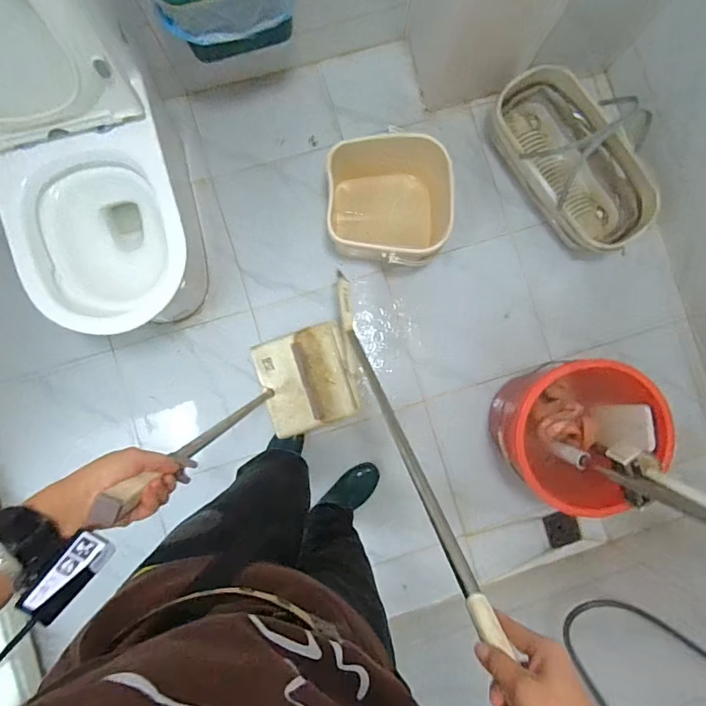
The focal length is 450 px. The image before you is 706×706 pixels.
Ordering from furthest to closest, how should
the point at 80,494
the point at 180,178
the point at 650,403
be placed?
1. the point at 180,178
2. the point at 650,403
3. the point at 80,494

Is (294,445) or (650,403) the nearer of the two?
(650,403)

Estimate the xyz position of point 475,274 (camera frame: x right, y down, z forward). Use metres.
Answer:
(0.360, -0.233, 1.323)

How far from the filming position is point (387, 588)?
127.2cm

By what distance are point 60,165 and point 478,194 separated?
1.05 meters

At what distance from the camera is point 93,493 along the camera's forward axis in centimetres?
43.8

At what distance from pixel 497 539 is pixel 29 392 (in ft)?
4.40

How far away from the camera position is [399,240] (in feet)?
4.33

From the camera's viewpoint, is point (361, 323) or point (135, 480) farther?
point (361, 323)

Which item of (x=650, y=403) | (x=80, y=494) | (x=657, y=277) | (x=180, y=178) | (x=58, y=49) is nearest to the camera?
(x=80, y=494)

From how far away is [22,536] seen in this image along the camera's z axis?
0.39 meters

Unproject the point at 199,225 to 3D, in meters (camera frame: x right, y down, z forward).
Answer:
(-0.433, -0.363, 1.279)

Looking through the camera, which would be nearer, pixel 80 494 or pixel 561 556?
pixel 80 494

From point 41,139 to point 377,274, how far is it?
32.31 inches

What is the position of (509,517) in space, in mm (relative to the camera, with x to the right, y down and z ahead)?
(450, 472, 1310)

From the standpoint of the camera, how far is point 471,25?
1264 mm

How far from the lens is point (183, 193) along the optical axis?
4.108 feet

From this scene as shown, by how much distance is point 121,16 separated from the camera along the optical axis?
0.88m

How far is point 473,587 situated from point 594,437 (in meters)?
0.71

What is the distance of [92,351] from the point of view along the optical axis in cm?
123.2

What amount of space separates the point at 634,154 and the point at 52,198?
4.647 feet

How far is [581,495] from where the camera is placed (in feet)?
4.04

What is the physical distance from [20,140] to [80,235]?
0.21m
